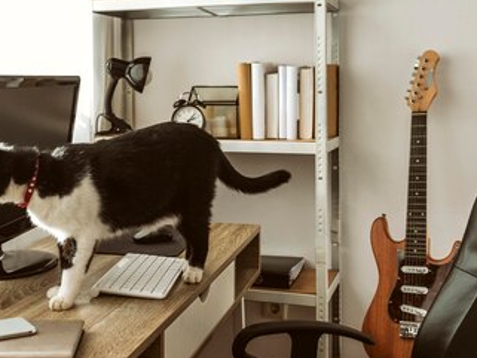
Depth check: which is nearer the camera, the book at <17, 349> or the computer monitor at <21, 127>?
book
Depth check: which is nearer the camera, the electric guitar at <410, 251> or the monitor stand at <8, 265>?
monitor stand
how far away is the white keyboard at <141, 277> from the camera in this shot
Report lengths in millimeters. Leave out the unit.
1865
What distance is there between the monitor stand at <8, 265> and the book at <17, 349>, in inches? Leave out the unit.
20.6
